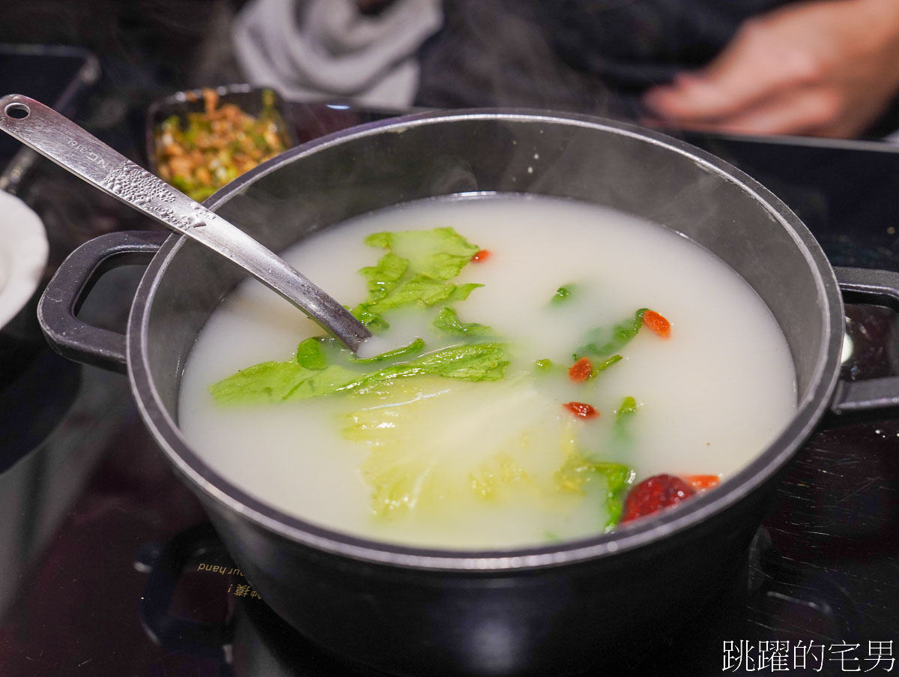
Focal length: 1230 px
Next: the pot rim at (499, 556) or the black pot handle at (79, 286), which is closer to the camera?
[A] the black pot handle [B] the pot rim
B
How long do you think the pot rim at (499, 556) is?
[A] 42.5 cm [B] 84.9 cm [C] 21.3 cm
C
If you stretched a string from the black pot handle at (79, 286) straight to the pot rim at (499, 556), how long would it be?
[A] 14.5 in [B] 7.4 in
B
